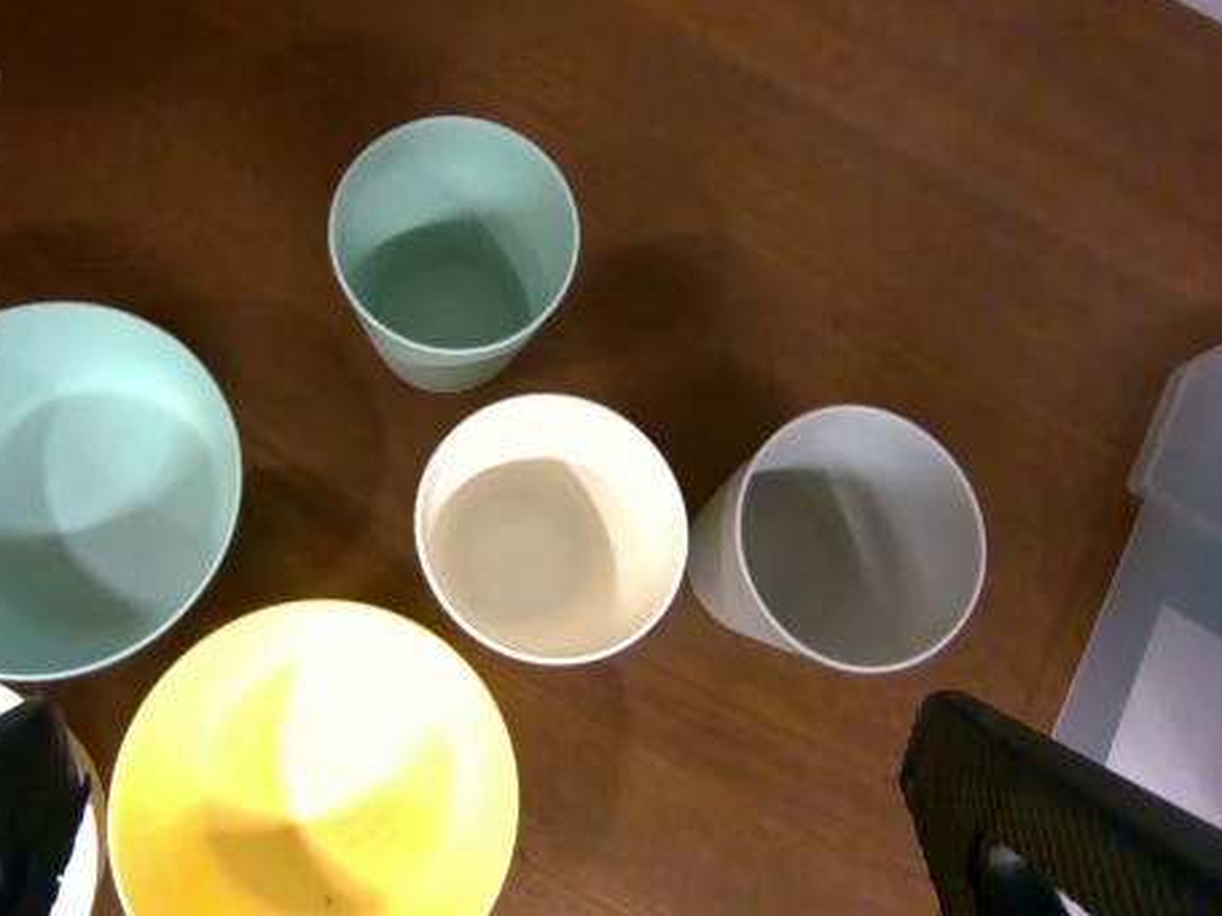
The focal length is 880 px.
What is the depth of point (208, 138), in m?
0.36
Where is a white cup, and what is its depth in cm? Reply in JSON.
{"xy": [549, 503], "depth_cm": 33.0}
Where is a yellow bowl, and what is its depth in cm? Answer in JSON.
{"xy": [318, 766], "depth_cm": 30.3}
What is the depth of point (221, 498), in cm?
31.0
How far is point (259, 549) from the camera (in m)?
0.32
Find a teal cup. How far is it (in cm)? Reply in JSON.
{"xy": [49, 463], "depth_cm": 31.7}
